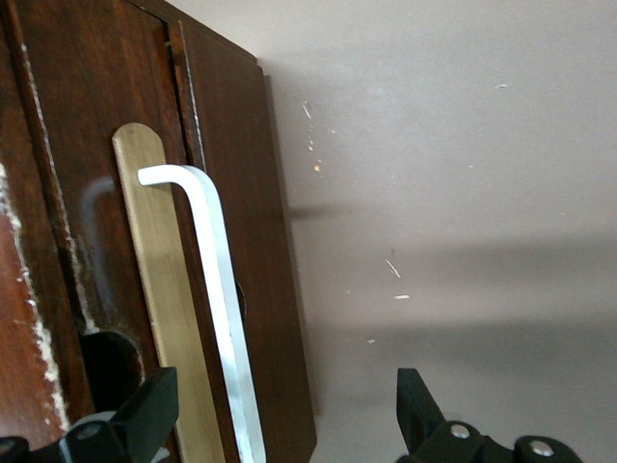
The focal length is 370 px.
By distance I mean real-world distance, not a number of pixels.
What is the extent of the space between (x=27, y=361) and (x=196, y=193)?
3.32 inches

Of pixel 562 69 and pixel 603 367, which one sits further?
pixel 603 367

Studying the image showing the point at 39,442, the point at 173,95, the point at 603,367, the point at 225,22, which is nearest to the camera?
the point at 39,442

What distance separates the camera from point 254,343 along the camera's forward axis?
0.24 metres

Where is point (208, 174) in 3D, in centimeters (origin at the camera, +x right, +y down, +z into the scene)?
(-5.7, -3.4, 20.8)

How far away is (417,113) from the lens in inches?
10.55

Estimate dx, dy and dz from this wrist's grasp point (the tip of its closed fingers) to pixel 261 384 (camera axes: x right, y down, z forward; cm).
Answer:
(-2.2, 3.5, 8.0)

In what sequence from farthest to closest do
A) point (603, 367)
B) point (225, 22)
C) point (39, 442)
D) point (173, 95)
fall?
point (225, 22) → point (603, 367) → point (173, 95) → point (39, 442)

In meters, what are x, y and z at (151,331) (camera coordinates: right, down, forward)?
(-0.071, 0.042, 0.165)

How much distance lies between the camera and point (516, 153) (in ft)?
0.83

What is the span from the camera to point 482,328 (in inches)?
11.08

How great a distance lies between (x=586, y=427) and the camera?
0.888 ft

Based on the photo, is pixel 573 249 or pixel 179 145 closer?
pixel 179 145

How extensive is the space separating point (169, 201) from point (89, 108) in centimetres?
5.1

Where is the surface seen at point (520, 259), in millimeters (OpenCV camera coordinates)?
(149, 17, 264)

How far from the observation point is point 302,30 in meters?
0.28

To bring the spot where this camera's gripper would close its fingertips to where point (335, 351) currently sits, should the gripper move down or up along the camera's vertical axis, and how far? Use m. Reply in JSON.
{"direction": "down", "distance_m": 0.038}

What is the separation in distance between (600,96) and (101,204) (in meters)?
0.29

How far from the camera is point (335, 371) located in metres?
0.33

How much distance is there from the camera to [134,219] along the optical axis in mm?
159

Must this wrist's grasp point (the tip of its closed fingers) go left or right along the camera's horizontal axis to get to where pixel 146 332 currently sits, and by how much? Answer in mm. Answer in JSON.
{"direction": "left", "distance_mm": 62}

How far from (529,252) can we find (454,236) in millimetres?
51

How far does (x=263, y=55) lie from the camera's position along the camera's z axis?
0.970ft

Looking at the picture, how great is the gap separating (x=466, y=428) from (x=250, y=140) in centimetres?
21.5

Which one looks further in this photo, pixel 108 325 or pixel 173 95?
pixel 173 95

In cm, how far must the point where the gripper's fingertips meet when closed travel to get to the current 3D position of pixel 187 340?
5.5

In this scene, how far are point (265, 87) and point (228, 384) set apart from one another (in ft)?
0.74
